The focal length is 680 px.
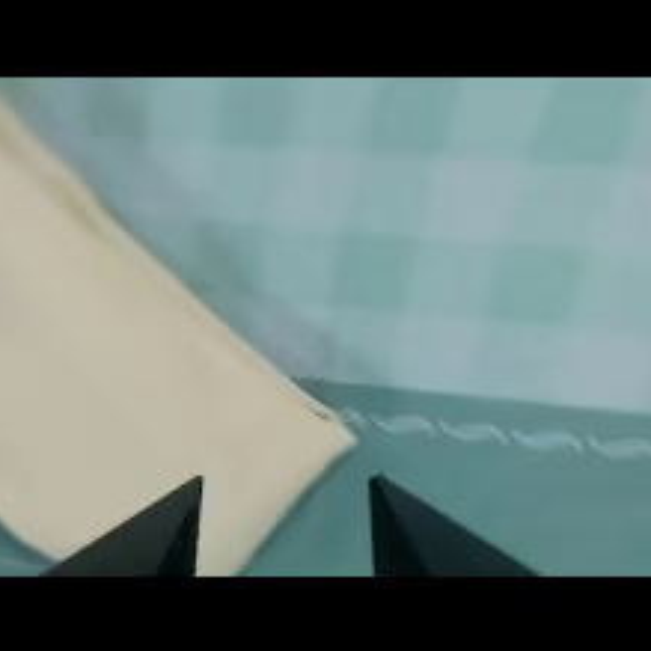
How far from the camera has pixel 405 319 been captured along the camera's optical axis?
350 mm

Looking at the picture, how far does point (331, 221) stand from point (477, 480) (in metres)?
0.151

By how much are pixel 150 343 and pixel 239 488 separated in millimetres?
96

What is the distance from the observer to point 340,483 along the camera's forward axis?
36.2 cm

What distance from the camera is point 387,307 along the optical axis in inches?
13.86

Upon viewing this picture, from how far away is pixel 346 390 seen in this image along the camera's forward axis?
1.179ft

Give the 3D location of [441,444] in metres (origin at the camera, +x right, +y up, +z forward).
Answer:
(0.059, -0.061, 0.350)

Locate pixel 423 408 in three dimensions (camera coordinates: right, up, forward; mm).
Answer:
(50, -43, 351)

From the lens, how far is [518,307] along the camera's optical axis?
33.8 centimetres

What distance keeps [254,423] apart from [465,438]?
0.112 metres

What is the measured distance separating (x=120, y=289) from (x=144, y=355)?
39mm

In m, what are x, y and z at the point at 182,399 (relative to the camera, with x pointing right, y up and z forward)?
(-0.080, -0.041, 0.375)

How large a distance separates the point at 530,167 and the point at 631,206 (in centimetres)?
4.8

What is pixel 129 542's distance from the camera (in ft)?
0.462

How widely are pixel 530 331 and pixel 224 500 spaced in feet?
0.611

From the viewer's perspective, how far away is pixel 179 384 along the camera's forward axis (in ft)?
1.229

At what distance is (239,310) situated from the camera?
1.213 ft

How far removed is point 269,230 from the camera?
364mm
